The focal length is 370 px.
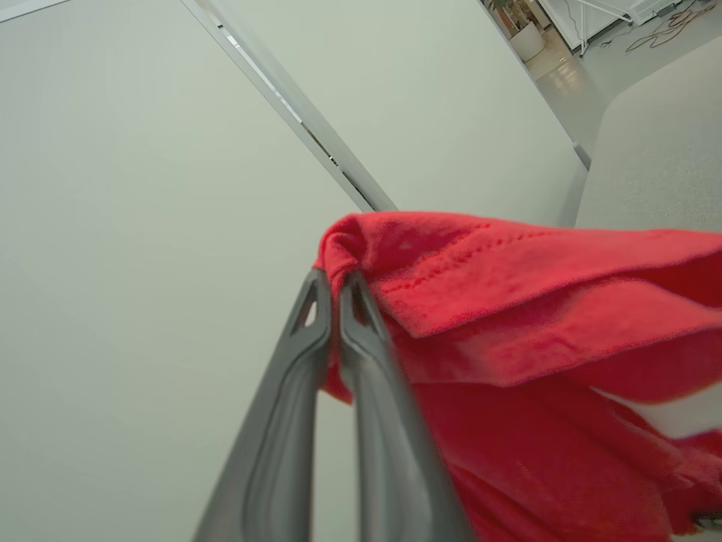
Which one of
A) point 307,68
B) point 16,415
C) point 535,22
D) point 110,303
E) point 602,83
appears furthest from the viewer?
point 535,22

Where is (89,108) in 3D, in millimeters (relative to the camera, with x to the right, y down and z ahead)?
(-381, -229, 463)

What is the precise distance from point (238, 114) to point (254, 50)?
154mm

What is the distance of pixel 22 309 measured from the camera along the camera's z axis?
1.225 feet

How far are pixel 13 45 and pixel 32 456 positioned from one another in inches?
20.74

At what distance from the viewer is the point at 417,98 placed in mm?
914

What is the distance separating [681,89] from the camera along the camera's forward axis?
0.890 m

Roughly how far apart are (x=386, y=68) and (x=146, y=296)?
0.751 metres

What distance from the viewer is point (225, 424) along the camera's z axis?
0.494m

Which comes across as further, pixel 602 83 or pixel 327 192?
pixel 602 83

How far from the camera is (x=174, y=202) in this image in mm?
507

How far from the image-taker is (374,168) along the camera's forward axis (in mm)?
783

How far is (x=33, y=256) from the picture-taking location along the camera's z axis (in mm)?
391

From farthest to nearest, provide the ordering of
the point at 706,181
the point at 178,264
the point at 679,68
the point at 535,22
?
the point at 535,22, the point at 679,68, the point at 706,181, the point at 178,264

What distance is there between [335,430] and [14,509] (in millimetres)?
407

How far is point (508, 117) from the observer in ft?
3.735

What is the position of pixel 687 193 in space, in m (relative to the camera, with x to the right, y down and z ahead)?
(0.518, -0.124, 0.605)

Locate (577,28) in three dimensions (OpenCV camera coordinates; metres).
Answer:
(1.924, -2.151, 3.268)

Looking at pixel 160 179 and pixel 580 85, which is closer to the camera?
pixel 160 179

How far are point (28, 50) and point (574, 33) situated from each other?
4166 millimetres

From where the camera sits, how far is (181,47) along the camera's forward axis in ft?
1.861

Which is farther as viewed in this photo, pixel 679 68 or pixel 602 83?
pixel 602 83
